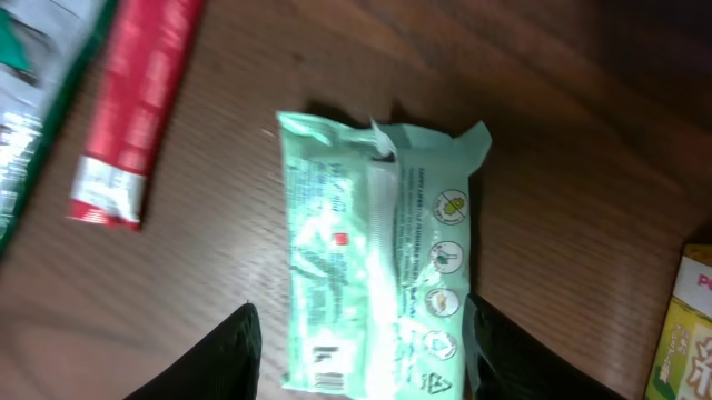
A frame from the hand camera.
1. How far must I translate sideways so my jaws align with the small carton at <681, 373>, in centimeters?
12.2 cm to the right
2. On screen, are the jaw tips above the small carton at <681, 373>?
yes
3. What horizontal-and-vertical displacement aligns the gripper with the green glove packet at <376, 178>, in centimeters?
0.9 cm to the right, 2.2 cm up
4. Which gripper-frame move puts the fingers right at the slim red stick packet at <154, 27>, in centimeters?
8.7 cm to the left, 7.4 cm up, 9.9 cm forward
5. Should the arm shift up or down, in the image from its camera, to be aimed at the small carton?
down
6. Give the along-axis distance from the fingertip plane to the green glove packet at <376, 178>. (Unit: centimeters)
5.4 cm
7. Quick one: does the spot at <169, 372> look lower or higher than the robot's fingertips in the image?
lower
